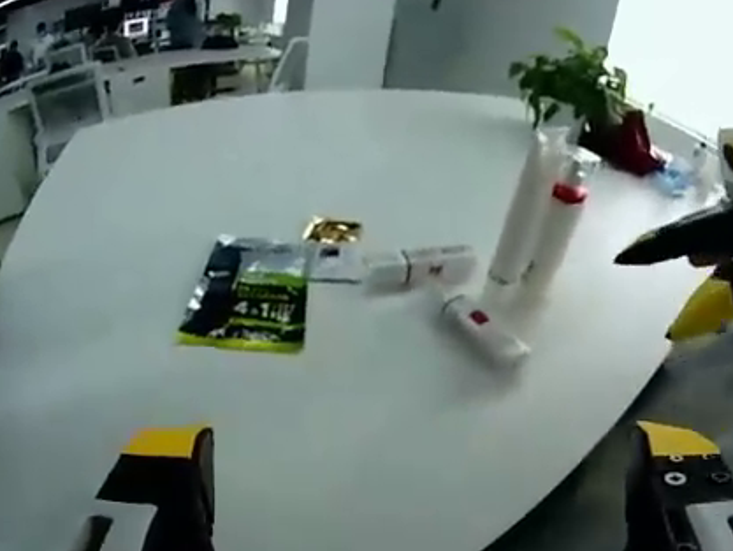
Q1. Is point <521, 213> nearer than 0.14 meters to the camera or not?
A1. No.

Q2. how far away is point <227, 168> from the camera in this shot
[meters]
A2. 0.582

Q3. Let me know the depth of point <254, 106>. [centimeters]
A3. 91.9

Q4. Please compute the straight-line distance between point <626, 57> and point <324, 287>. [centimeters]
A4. 263.2

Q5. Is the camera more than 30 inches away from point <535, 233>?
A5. No.

